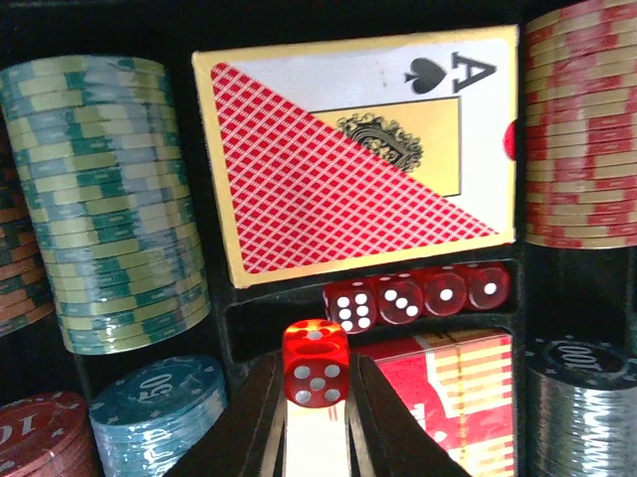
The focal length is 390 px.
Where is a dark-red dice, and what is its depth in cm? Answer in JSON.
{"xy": [315, 353], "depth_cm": 9.4}
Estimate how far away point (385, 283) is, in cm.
12.9
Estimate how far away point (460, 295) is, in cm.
13.2
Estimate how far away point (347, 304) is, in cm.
12.7
